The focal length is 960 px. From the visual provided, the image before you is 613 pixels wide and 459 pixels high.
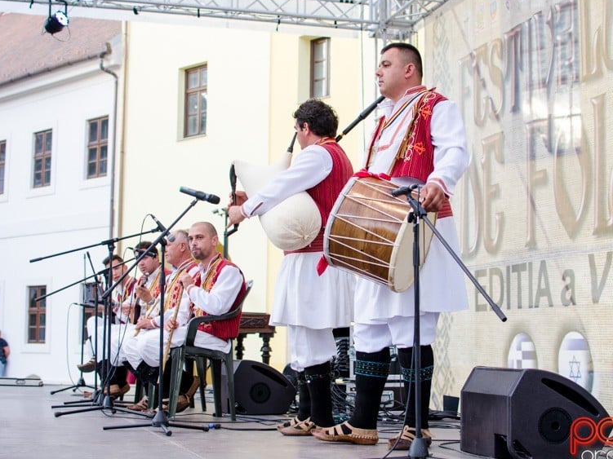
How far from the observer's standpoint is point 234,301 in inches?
240

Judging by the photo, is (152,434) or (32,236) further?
(32,236)

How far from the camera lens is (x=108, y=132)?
1900 centimetres

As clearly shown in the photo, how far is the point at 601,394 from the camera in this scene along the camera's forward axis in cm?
568

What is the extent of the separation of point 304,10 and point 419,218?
554cm

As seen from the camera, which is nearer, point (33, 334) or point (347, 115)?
point (347, 115)

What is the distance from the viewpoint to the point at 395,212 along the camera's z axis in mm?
3901

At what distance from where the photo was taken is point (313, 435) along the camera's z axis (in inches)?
184

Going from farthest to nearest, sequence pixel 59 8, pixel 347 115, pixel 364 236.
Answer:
pixel 347 115
pixel 59 8
pixel 364 236

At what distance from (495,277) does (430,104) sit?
115 inches

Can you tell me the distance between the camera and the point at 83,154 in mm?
19538

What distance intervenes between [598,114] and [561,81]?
0.55 metres

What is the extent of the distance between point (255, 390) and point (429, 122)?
3.16 m

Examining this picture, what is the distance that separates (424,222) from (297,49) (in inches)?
465

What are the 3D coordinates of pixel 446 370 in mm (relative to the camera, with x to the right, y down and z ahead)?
(1152, 1158, 7872)

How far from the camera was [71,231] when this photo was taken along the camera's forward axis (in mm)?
19207

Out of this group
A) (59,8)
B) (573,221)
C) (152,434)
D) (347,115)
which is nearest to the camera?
(152,434)

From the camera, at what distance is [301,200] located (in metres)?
4.71

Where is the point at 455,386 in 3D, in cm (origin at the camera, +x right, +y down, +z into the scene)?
(119, 127, 772)

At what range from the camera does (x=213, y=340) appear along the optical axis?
6143 millimetres

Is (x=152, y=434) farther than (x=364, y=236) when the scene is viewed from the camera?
Yes

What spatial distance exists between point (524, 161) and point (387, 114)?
244 cm

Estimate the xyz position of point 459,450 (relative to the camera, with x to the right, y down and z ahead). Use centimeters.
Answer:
(67, 97, 421)
